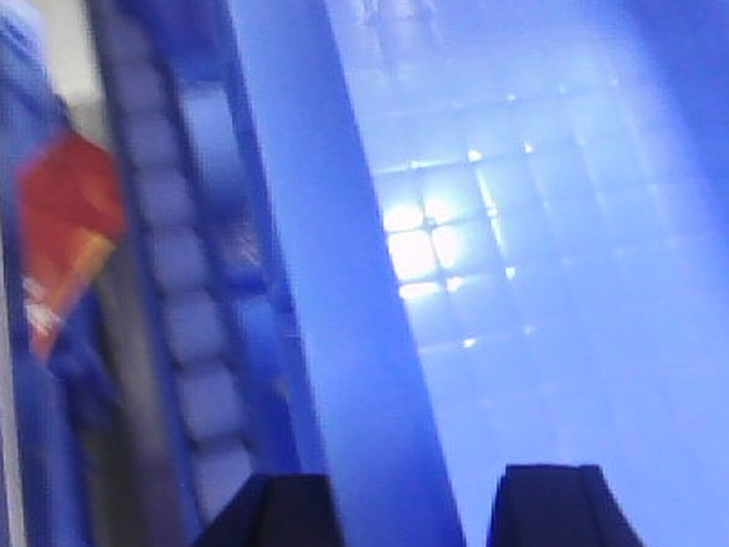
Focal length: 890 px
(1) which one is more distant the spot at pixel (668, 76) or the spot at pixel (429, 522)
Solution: I'd go with the spot at pixel (668, 76).
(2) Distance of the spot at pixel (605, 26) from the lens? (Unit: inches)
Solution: Estimated at 13.4 inches.
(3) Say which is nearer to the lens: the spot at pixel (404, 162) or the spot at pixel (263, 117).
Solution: The spot at pixel (263, 117).
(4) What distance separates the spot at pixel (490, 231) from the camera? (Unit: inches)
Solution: Somewhere near 11.9 inches.
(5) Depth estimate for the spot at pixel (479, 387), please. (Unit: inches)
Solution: 11.2 inches from the camera.
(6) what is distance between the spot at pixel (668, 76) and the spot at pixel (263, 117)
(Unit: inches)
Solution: Estimated: 8.0 inches.
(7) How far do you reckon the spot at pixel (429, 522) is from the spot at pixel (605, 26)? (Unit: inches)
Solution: My estimate is 10.5 inches.
